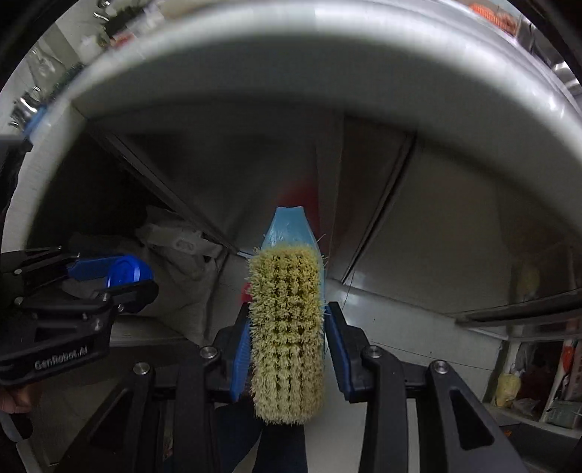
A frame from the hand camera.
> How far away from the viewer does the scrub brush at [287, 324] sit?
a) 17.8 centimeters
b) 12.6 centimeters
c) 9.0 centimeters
c)
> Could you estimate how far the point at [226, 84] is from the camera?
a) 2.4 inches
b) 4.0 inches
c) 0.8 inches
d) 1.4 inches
b)
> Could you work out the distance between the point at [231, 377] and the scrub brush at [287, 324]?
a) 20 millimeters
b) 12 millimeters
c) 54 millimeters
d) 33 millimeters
d)
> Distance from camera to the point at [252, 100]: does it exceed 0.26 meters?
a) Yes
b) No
b)
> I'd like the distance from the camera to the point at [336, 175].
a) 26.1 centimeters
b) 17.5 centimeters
b)
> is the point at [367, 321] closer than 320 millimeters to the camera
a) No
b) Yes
a)
